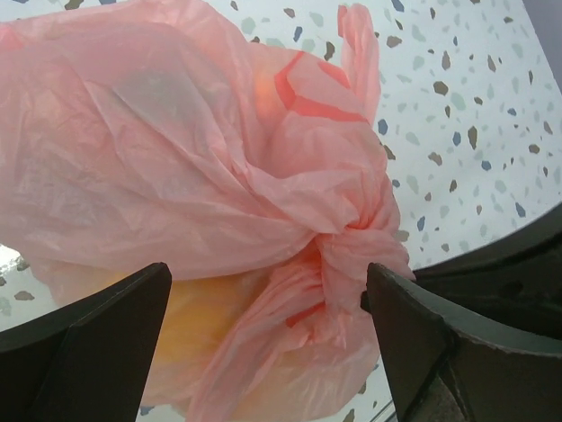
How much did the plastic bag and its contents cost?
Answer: I can't tell the cost from the photo.
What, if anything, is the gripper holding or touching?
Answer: The gripper appears to be touching the bunched-up part of a pink plastic bag.
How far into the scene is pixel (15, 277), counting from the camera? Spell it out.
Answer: Two hundred twenty-two millimetres
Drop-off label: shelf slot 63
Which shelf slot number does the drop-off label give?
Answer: The label gives shelf slot 63.
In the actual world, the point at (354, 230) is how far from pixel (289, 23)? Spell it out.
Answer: Two hundred thirty-two millimetres
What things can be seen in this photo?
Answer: Pink plastic bag with yellowish contents, black gripper, speckled surface
